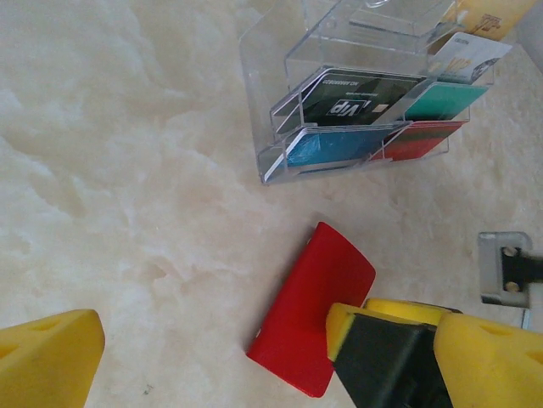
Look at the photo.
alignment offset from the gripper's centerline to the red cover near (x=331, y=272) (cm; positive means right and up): (4.6, -7.8)
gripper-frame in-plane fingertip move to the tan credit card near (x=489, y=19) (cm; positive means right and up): (15.5, 8.8)
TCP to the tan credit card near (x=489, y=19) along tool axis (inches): 7.8
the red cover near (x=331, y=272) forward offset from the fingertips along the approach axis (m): 0.130
